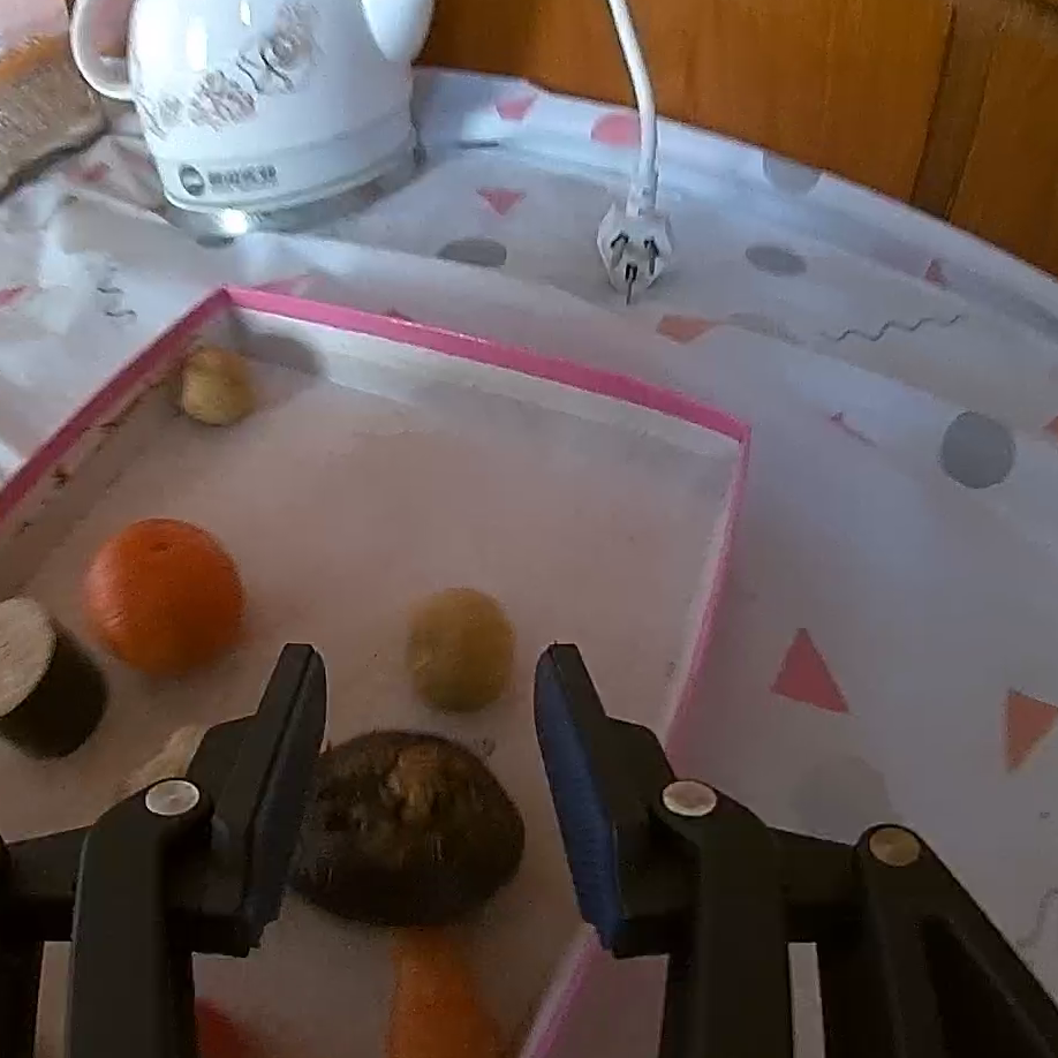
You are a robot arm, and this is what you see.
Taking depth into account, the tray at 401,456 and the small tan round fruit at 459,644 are 3.2 inches apart.
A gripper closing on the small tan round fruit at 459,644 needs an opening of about 0.9 inches.
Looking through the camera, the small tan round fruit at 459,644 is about 5.9 inches away.
